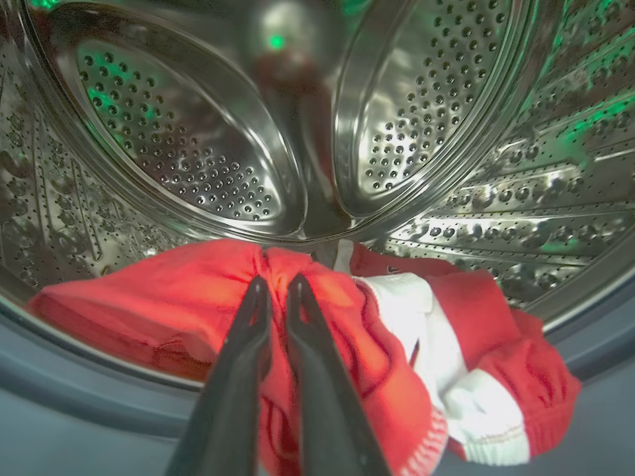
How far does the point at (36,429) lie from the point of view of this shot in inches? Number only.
4.4
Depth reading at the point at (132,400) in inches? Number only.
5.8
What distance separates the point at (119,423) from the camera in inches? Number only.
5.3
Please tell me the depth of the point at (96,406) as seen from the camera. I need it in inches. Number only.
5.3
